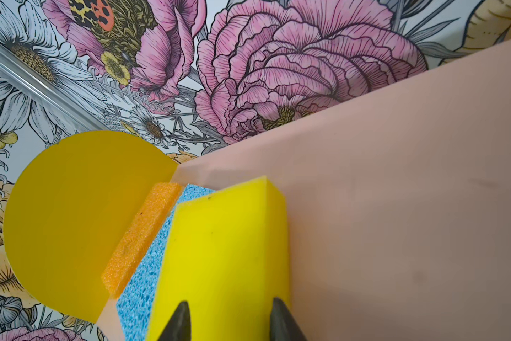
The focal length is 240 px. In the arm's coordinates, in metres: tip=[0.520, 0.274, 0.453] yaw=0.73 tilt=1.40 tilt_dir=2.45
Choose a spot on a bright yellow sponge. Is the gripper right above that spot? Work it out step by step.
Bright yellow sponge: pixel (225, 262)
Where the gripper would land: (242, 320)
Gap right in the image: about -0.006 m
Gap up in the image: about 0.026 m
Image right, in the arm's axes = (cos(yaw), sin(yaw)) = (cos(0.73), sin(0.73)) = (0.745, 0.667)
Image up, in the arm's axes = (-sin(yaw), cos(yaw)) = (-0.667, 0.745)
Move = gap right * image right + gap up * image up = -0.006 * (0.745, 0.667) + 0.026 * (-0.667, 0.745) = (-0.022, 0.015) m
New position = tip + move = (0.520, 0.274) + (-0.022, 0.015) = (0.498, 0.289) m
Distance to move = sqrt((-0.022)^2 + 0.015^2) = 0.027 m
Lined up (within 0.02 m)? 0.027 >= 0.02, so no
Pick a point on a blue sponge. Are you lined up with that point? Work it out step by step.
Blue sponge: pixel (135, 302)
Where the gripper would land: (242, 320)
Gap right in the image: about -0.116 m
Gap up in the image: about 0.046 m
Image right, in the arm's axes = (cos(yaw), sin(yaw)) = (cos(0.73), sin(0.73)) = (0.745, 0.667)
Image up, in the arm's axes = (-sin(yaw), cos(yaw)) = (-0.667, 0.745)
Move = gap right * image right + gap up * image up = -0.116 * (0.745, 0.667) + 0.046 * (-0.667, 0.745) = (-0.117, -0.043) m
New position = tip + move = (0.520, 0.274) + (-0.117, -0.043) = (0.403, 0.231) m
Distance to move = sqrt((-0.117)^2 + (-0.043)^2) = 0.125 m
Lined up (within 0.02 m)? 0.125 >= 0.02, so no
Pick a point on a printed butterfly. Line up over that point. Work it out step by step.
Printed butterfly: pixel (90, 8)
Where the gripper would land: (242, 320)
Gap right in the image: about -0.118 m
Gap up in the image: about 0.383 m
Image right, in the arm's axes = (cos(yaw), sin(yaw)) = (cos(0.73), sin(0.73)) = (0.745, 0.667)
Image up, in the arm's axes = (-sin(yaw), cos(yaw)) = (-0.667, 0.745)
Move = gap right * image right + gap up * image up = -0.118 * (0.745, 0.667) + 0.383 * (-0.667, 0.745) = (-0.343, 0.207) m
New position = tip + move = (0.520, 0.274) + (-0.343, 0.207) = (0.177, 0.481) m
Distance to move = sqrt((-0.343)^2 + 0.207^2) = 0.401 m
Already lined up (within 0.02 m)? 0.401 >= 0.02, so no
